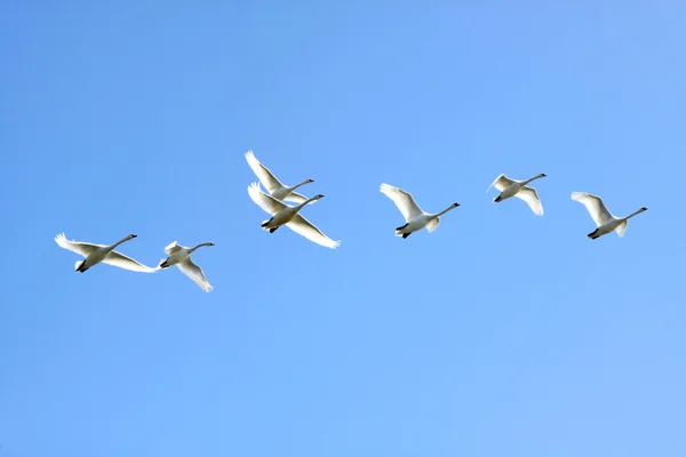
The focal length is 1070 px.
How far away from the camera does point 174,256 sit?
55.1 metres

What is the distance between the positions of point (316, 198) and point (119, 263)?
1132cm

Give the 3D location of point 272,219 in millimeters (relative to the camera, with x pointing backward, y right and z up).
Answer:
(-54781, -3616, 441)

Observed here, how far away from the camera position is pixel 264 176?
2323 inches

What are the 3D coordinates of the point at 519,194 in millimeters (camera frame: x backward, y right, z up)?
(-61156, 10141, 1936)

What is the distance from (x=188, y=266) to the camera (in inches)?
2226

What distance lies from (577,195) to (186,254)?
22213 mm

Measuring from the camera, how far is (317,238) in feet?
190

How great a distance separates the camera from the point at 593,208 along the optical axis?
60.9m

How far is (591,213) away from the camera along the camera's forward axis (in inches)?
2405

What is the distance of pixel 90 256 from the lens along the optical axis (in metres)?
52.3

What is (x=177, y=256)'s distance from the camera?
181 ft

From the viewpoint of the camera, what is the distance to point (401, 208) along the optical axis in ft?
186

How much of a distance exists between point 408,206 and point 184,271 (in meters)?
12.4

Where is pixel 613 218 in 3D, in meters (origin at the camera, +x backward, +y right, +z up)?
(-60.97, 15.47, 0.56)
